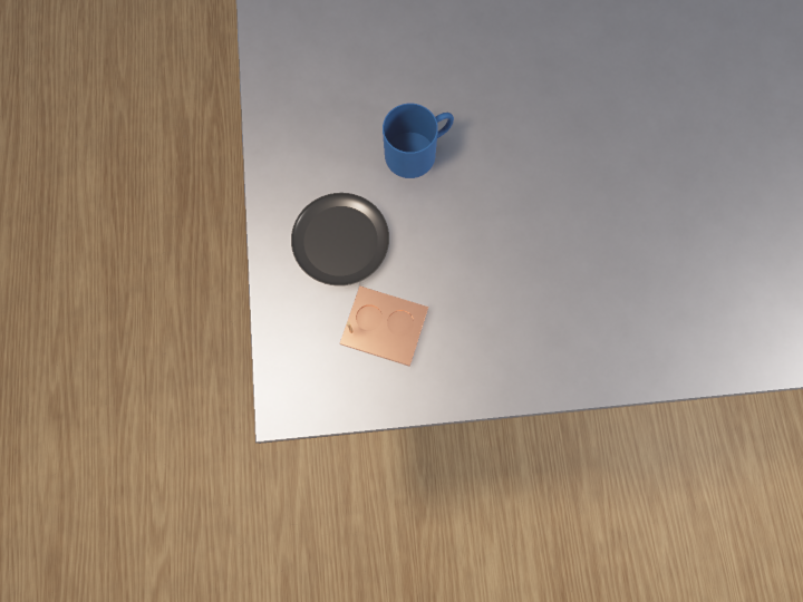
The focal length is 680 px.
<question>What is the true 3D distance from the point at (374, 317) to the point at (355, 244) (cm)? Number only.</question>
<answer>12.3</answer>
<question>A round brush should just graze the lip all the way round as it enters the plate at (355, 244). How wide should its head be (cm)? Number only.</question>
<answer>15.3</answer>
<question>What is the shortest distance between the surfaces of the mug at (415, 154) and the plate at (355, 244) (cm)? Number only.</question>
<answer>6.7</answer>
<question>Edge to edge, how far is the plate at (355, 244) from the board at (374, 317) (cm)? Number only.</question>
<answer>0.6</answer>
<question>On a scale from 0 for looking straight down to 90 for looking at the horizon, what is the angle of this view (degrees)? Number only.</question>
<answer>14</answer>
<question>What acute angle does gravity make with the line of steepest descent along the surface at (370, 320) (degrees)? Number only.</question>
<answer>90</answer>
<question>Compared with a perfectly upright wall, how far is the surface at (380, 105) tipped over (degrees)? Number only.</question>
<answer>90</answer>
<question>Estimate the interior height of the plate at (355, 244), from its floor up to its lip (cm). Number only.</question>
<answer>1.0</answer>
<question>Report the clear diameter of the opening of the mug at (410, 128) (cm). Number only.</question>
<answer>8.1</answer>
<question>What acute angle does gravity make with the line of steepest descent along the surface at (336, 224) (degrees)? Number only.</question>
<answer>90</answer>
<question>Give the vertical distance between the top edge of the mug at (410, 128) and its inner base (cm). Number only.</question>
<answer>8.9</answer>
